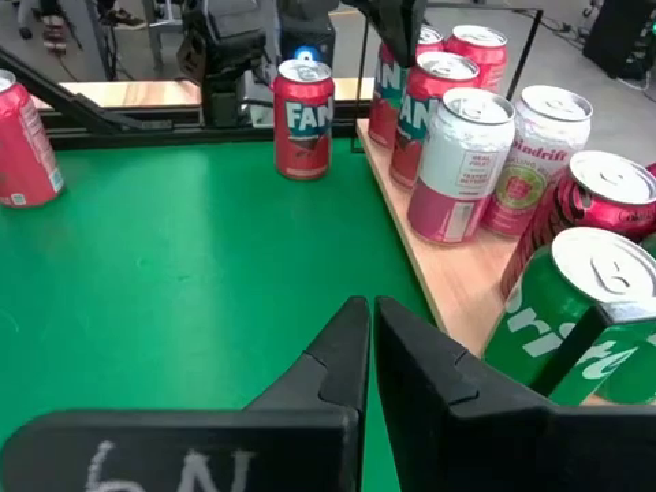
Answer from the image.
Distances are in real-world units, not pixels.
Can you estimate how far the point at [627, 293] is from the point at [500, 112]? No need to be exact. 0.17 m
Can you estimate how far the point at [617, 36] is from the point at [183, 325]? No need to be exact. 3.58 m
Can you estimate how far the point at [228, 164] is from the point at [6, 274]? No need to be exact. 0.25 m
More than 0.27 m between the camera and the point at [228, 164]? yes
